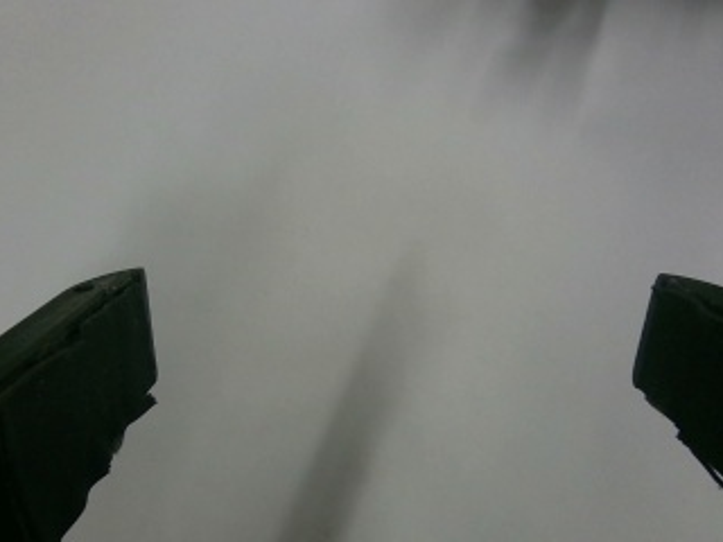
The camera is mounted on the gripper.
Who is nearer to the camera, pixel column 197, row 30 or pixel column 667, row 319?
pixel column 667, row 319

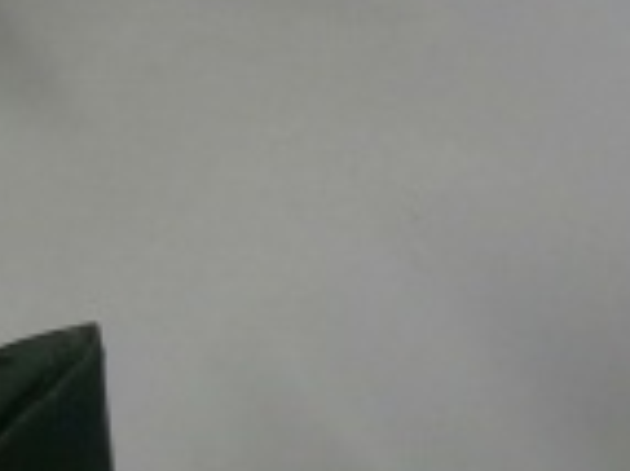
Who is nearer to the camera, pixel column 354, row 19 or pixel column 548, row 134?
pixel column 548, row 134

